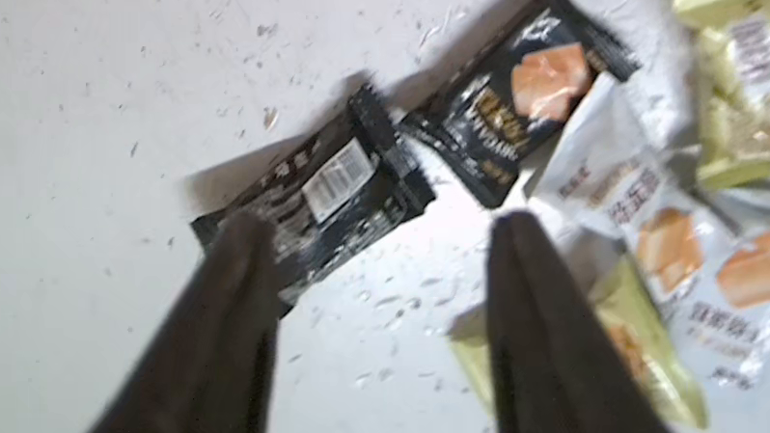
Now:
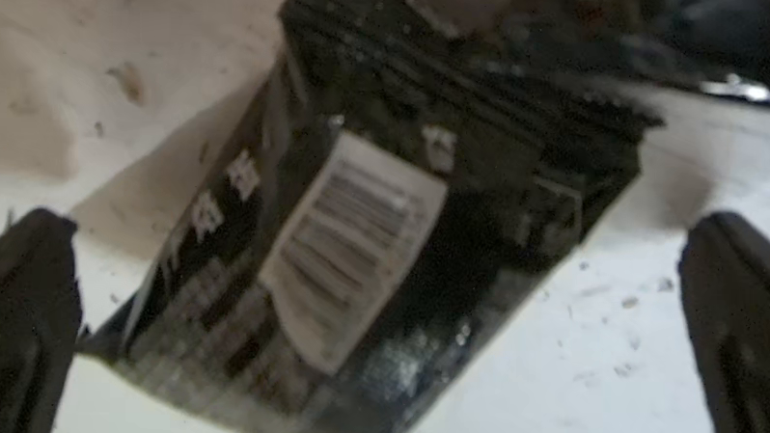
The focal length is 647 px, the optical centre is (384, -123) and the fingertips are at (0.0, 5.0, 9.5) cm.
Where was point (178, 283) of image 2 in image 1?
[264, 190]
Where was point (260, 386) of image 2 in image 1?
[290, 226]
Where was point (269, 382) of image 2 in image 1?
[294, 225]
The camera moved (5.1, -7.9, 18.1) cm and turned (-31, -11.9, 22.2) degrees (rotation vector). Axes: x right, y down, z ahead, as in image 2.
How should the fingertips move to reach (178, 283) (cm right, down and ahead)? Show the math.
Same point in image 1: (264, 190)
Lens distortion: small
Corrected for the turn = (264, 190) rotated by (31, 11.9, -22.2) degrees = (454, -181)
Disparity in y = -181 - 283 = -464 px
Pixels from centre = -181 - (-123) = -58 px
Depth = (focal length * move down - pixels from centre * move ahead) / disparity = (647 * (-7.9) - (-58) * 18.1) / (-464) = (-5111.3 - (-1049.8)) / (-464) = -4061.5 / (-464) = 8.8 cm
Right of the camera: about -2.8 cm
Down from the camera: about 5.1 cm
From the fingertips = (right, down, depth) - fingertips = (-2.8, 5.1, 8.8) - (0.0, 5.0, 9.5) = (-2.8, 0.1, -0.7) cm
Would the fingertips close on that exact spot? maybe
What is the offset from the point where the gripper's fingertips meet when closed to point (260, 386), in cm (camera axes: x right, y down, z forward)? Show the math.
Same point in image 1: (290, 226)
Lens distortion: small
Corrected for the turn = (290, 226) rotated by (31, 11.9, -22.2) degrees = (487, -162)
Disparity in y = -162 - 386 = -548 px
Pixels from centre = -162 - (-123) = -39 px
Depth = (focal length * move down - pixels from centre * move ahead) / disparity = (647 * (-7.9) - (-39) * 18.1) / (-548) = (-5111.3 - (-705.9)) / (-548) = -4405.4 / (-548) = 8.0 cm
Right of the camera: about -1.5 cm
Down from the camera: about 5.9 cm
From the fingertips = (right, down, depth) - fingertips = (-1.5, 5.9, 8.0) - (0.0, 5.0, 9.5) = (-1.5, 0.9, -1.5) cm
Would the fingertips close on that exact spot? yes
